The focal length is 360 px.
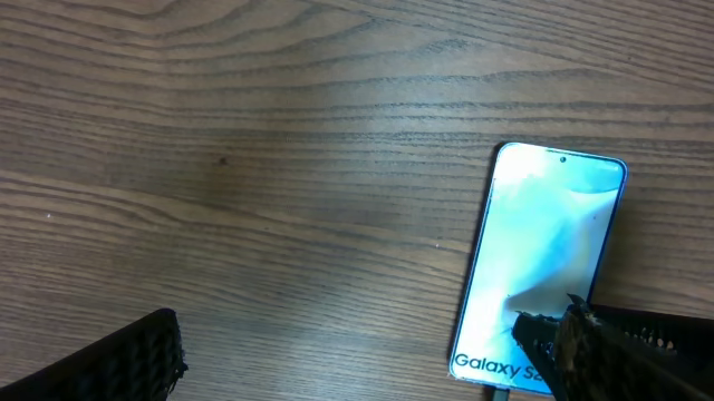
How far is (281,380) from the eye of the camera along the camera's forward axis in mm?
241

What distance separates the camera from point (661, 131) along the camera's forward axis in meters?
0.226

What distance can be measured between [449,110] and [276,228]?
0.412ft

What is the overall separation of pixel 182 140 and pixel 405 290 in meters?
0.163

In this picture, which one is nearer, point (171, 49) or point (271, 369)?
point (171, 49)

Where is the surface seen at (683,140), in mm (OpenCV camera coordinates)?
(207, -38, 228)

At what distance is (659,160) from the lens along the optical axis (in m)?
0.230

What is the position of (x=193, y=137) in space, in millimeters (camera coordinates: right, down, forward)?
(-94, -37, 207)

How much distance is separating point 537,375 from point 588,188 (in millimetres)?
130

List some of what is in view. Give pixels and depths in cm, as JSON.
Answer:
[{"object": "phone", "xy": [538, 262], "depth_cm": 22.9}]

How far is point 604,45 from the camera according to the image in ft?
0.700

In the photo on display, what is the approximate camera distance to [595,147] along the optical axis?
0.739 ft

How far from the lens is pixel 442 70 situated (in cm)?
21.0

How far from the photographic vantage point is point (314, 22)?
0.200m

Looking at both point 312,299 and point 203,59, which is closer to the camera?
point 203,59

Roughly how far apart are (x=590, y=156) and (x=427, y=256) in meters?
0.116

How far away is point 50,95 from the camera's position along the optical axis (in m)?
0.198
